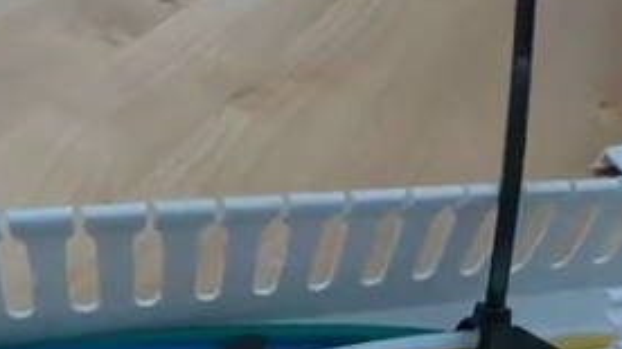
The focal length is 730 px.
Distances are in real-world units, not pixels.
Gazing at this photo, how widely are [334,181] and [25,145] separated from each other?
0.310ft

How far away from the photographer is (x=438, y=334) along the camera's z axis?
187mm

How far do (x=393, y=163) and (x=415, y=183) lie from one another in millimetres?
11

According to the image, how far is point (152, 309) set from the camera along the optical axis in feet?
0.57

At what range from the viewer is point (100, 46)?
26.2 cm

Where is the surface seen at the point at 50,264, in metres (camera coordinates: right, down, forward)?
(-0.058, 0.020, 0.160)

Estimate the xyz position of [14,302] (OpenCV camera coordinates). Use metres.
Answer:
(-0.071, 0.031, 0.171)

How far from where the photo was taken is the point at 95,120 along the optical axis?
23.3 centimetres

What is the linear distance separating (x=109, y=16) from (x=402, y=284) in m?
0.16

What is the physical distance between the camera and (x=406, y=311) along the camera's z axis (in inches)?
7.82

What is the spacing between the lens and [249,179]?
0.741ft

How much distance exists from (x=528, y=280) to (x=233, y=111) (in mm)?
110

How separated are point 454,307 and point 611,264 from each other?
0.05 m

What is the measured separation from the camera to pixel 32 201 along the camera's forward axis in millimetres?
204

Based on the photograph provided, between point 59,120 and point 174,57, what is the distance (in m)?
0.05

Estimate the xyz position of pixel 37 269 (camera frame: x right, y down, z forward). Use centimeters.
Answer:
(-6.1, 2.1, 16.0)

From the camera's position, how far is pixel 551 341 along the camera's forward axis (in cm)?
19.7

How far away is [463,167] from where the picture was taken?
0.25 metres
